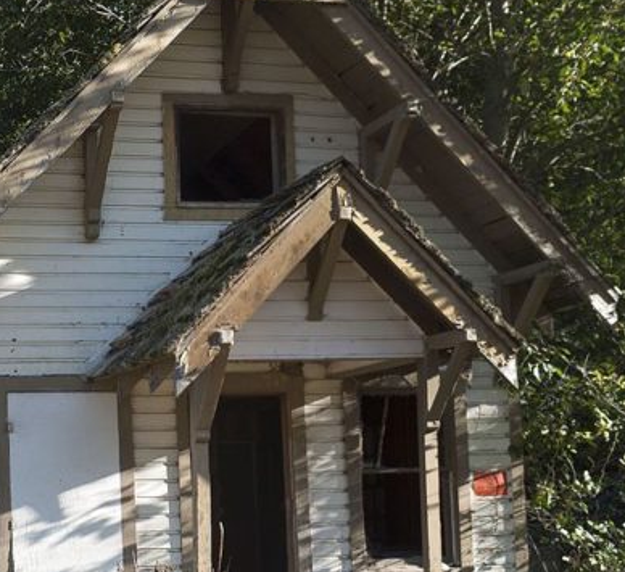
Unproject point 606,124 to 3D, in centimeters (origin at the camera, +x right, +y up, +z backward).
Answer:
(289, 159, -1479)

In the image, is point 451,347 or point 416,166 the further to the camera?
point 416,166

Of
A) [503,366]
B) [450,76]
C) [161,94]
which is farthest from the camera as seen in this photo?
[450,76]

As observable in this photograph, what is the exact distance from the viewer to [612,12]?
44.8ft

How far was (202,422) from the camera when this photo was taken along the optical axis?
10104 millimetres

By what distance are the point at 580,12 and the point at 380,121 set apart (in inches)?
105

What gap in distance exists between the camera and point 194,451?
10.1 m

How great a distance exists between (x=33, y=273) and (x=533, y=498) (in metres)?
4.73

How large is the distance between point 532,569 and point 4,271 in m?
9.40

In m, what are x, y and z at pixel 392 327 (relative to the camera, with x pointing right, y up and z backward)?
(0.58, -0.31, -10.93)

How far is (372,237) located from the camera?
10293mm

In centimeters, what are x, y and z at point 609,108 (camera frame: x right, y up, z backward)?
(289, 172, -1462)

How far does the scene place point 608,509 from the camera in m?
14.9

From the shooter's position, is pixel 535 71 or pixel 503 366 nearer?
pixel 503 366

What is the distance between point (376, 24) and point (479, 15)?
11.2 feet

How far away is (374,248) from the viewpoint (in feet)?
34.6

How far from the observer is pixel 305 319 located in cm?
1075

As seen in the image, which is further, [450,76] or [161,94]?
[450,76]

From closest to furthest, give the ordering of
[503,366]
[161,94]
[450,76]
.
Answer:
[503,366]
[161,94]
[450,76]

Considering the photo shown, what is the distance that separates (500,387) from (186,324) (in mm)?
3878

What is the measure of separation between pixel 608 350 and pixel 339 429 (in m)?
3.34

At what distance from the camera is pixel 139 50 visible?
1123 cm

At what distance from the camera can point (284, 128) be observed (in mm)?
12651
